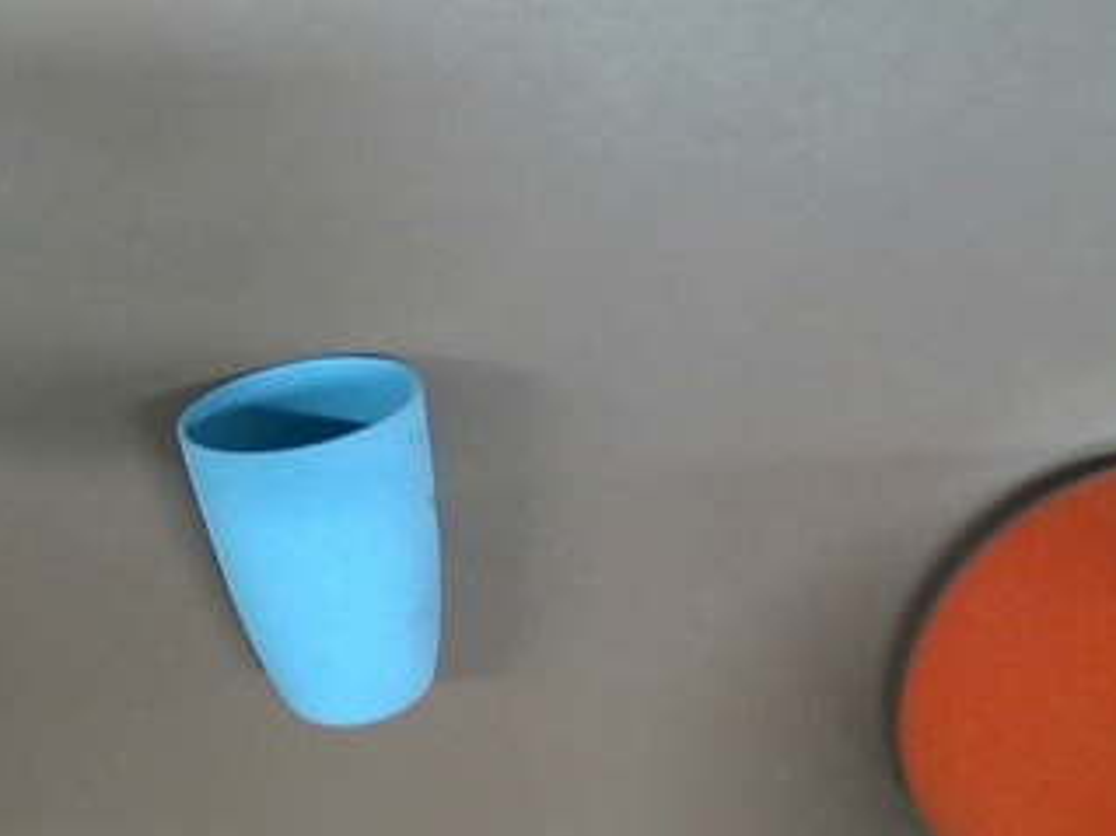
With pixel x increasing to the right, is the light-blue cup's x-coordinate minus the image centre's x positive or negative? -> negative
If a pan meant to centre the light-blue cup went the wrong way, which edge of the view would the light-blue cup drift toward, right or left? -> left
